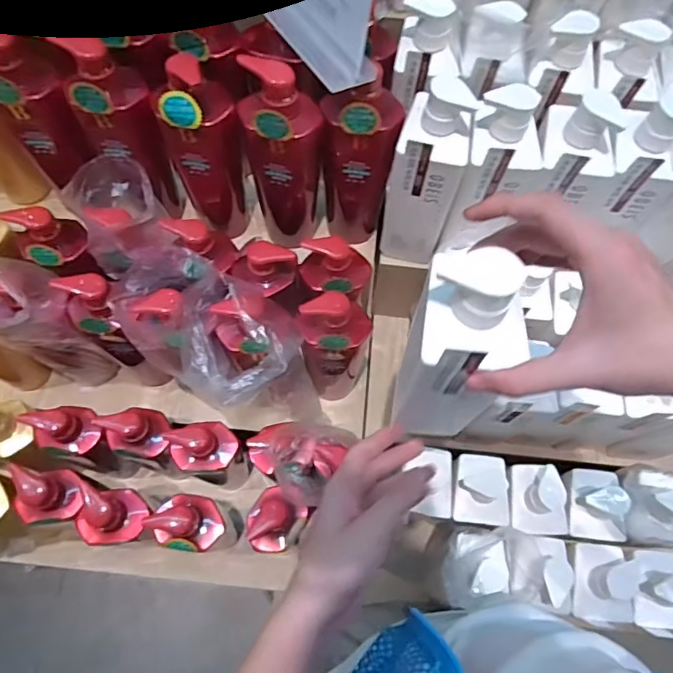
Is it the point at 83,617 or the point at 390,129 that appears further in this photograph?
the point at 83,617

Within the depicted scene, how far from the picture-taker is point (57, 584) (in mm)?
1420

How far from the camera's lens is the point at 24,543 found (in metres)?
0.777

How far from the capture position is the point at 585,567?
0.613 metres

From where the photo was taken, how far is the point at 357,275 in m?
0.628

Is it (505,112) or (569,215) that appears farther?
(505,112)

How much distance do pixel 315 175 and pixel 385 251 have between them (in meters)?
0.140

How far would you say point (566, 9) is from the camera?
1.815 feet

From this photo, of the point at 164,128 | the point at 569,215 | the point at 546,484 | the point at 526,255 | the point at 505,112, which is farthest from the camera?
the point at 546,484

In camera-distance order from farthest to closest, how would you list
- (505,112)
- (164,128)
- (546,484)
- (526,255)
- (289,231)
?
1. (289,231)
2. (546,484)
3. (164,128)
4. (505,112)
5. (526,255)

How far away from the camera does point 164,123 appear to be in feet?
1.738

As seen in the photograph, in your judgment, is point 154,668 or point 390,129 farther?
point 154,668

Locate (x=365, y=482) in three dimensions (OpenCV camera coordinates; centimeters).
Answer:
(2.5, 12.4, 44.1)

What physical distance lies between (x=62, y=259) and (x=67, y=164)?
0.371 feet

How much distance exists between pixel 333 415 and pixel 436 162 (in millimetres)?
380

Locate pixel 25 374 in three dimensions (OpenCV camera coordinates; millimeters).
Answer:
(-446, 55, 747)

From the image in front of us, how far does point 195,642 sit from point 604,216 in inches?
58.34

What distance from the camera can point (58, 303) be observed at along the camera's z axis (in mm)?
577

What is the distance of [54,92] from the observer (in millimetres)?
555

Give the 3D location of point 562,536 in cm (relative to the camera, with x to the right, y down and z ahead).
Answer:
(27.1, 23.9, 62.5)

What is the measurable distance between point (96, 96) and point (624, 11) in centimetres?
56.4

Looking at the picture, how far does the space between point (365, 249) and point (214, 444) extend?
0.320m

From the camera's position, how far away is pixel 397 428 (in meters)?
0.467
